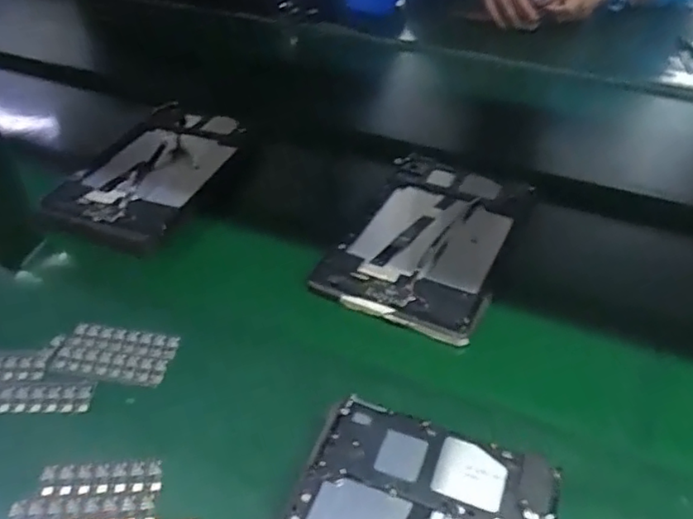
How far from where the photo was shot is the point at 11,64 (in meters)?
0.939

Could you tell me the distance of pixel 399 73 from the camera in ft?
3.137

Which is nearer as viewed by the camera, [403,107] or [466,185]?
[466,185]

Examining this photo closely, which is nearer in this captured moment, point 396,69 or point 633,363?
point 633,363

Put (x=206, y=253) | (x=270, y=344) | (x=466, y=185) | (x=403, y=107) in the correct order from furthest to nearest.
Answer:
(x=403, y=107)
(x=466, y=185)
(x=206, y=253)
(x=270, y=344)

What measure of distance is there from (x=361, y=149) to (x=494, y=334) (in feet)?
1.121

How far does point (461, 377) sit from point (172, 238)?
310 millimetres

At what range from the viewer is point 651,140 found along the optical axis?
3.034 feet

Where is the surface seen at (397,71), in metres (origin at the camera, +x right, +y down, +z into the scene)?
(0.081, -0.300, 0.962)

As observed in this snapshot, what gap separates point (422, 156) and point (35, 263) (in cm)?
42.5

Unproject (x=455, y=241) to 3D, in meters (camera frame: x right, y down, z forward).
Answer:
(0.105, -0.017, 0.585)

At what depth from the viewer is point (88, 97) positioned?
91.6 cm

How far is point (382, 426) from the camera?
0.410 metres

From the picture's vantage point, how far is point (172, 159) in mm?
695

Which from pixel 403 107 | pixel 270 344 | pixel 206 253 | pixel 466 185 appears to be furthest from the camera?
pixel 403 107

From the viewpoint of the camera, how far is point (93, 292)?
55.1 cm

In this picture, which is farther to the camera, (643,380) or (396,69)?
(396,69)

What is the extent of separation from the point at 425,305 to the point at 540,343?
100 mm

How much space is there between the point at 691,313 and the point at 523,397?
252 millimetres

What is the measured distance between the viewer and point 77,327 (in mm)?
516

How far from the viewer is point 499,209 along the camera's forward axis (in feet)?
2.058

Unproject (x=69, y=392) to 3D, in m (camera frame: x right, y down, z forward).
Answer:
(-0.213, 0.102, 0.464)

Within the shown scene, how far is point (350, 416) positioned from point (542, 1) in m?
0.889
